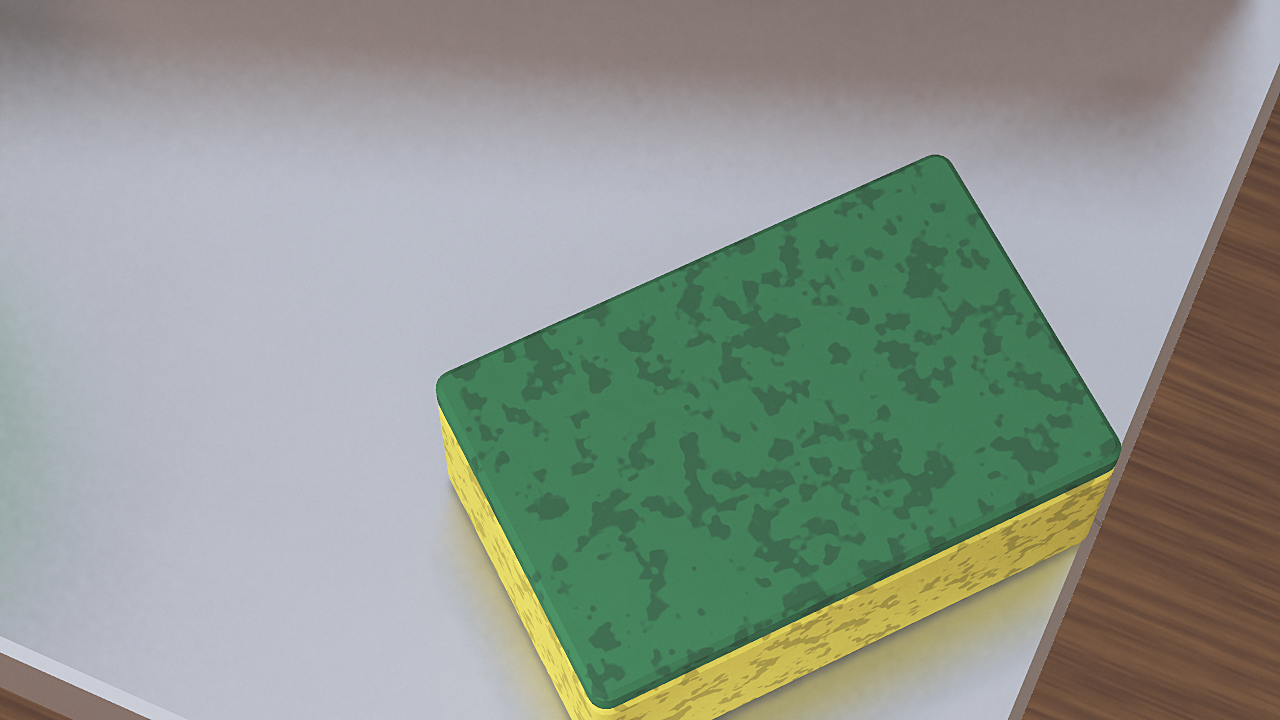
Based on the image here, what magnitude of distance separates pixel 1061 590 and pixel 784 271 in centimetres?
7.2

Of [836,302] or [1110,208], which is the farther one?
[1110,208]

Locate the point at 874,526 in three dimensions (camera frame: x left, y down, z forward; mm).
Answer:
(-35, 25, 451)

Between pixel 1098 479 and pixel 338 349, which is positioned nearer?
pixel 1098 479

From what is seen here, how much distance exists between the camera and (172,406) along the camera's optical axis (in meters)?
0.50

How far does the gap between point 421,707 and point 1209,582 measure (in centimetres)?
90.1

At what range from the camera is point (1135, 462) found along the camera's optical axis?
1.35 meters

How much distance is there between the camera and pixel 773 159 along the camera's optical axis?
0.52 m

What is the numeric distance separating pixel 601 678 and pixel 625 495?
1.14 inches

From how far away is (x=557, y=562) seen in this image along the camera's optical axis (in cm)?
44.9

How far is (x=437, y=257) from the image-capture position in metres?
0.51

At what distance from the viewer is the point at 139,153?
20.43 inches

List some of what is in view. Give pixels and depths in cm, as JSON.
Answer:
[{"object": "sponge", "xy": [776, 452], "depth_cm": 45.6}]

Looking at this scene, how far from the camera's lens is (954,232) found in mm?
471

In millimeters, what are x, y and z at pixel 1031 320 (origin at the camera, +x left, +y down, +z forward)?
(-61, -6, 465)

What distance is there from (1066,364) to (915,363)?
0.02m

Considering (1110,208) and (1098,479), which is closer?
(1098,479)

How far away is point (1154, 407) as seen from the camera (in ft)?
4.48
